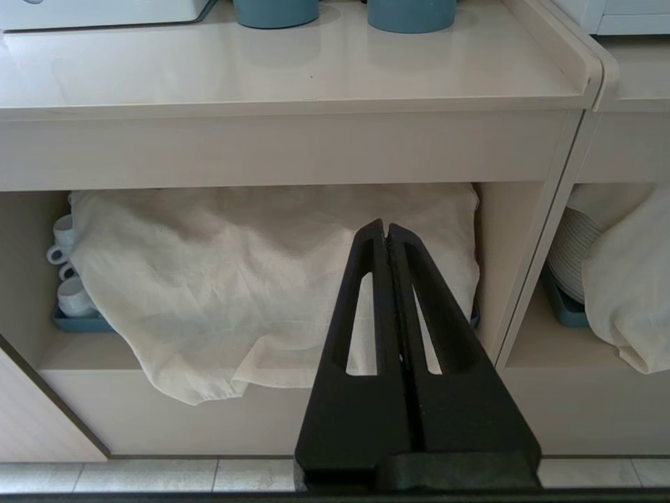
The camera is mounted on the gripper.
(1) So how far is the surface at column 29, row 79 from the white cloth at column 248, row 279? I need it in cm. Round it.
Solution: about 40 cm
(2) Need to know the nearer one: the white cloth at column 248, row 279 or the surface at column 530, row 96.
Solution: the surface at column 530, row 96
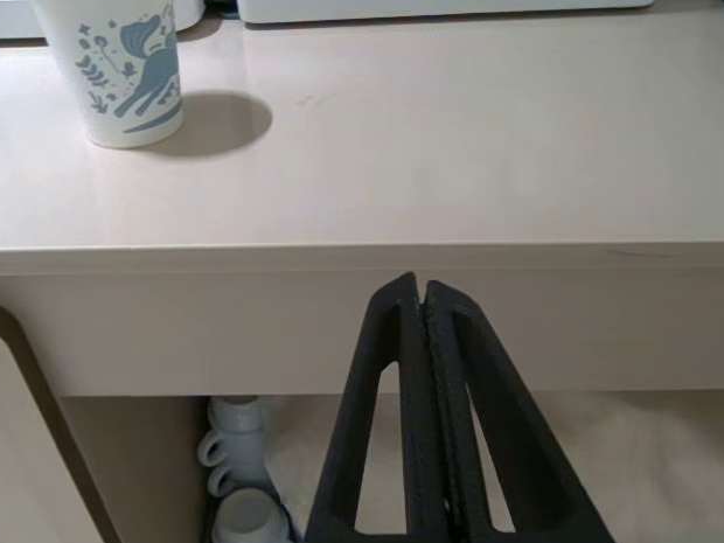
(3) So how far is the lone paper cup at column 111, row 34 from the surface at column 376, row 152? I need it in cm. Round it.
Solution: about 14 cm
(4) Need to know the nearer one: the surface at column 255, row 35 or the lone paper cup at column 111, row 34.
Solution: the lone paper cup at column 111, row 34
